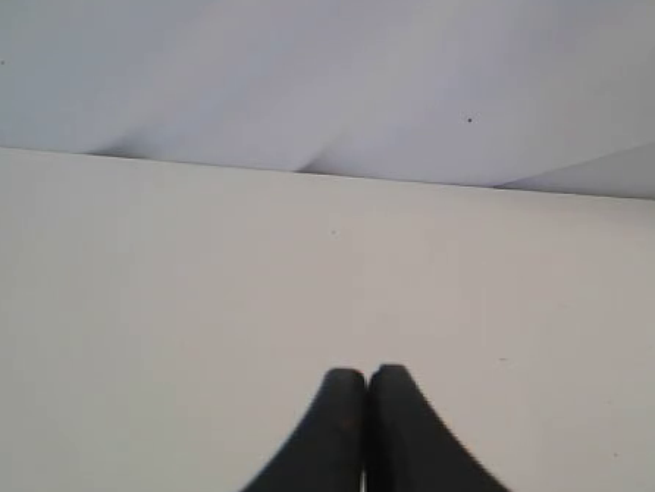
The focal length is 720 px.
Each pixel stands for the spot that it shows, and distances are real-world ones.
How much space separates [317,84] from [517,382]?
354 millimetres

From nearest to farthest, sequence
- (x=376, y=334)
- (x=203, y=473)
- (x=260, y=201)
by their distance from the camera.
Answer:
1. (x=203, y=473)
2. (x=376, y=334)
3. (x=260, y=201)

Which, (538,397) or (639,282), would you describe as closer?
(538,397)

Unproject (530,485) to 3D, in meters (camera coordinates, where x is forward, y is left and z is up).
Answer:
(0.362, -0.103, -0.121)

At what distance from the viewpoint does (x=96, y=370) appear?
1.422 feet

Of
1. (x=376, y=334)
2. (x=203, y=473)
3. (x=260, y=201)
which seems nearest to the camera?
(x=203, y=473)

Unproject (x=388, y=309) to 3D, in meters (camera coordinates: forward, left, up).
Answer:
(0.504, -0.043, -0.044)

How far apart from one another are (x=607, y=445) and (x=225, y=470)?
0.205 metres

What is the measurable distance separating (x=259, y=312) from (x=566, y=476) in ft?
0.734

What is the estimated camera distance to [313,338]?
0.468 m

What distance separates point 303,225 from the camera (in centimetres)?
61.5

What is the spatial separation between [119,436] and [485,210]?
0.396 m

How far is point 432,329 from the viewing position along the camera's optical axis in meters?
0.483

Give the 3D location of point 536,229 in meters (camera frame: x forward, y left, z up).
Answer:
(0.628, -0.184, 0.014)

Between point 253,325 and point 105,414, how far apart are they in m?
0.114

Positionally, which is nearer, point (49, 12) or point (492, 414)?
point (492, 414)

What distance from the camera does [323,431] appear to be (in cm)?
10.3

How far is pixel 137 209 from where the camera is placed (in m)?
0.631

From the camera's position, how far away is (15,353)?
0.448 metres

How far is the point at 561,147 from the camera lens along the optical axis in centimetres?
68.9

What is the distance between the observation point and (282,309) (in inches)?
19.63

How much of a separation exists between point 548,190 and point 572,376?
31.2 cm

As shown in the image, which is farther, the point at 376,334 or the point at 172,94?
the point at 172,94
